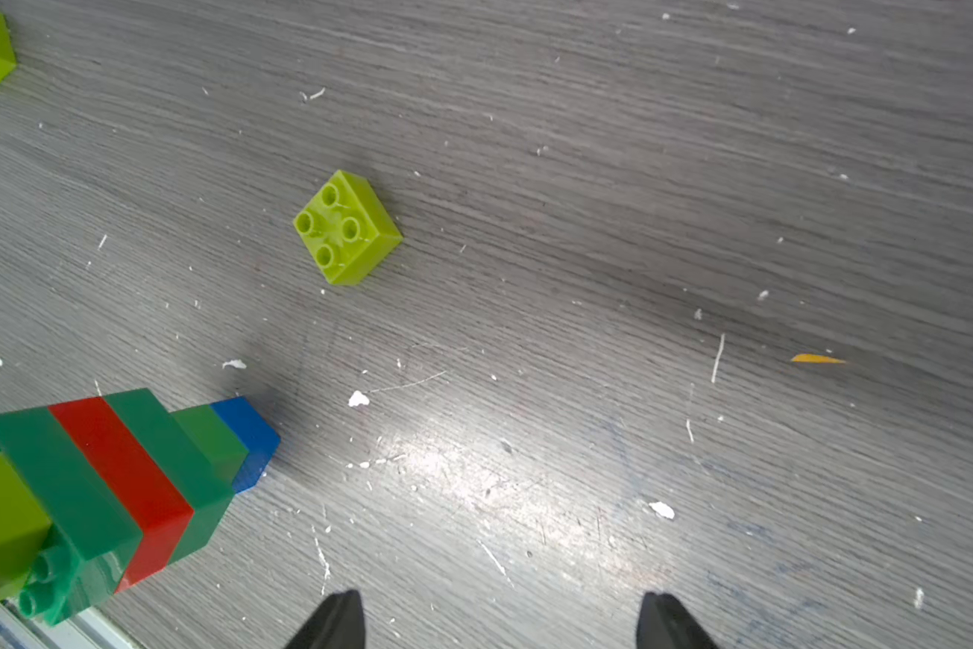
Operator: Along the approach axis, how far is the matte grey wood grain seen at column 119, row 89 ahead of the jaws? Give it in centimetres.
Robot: 24 centimetres from the fingertips.
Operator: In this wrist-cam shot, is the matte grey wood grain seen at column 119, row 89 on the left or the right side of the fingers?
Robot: From what I can see, left.
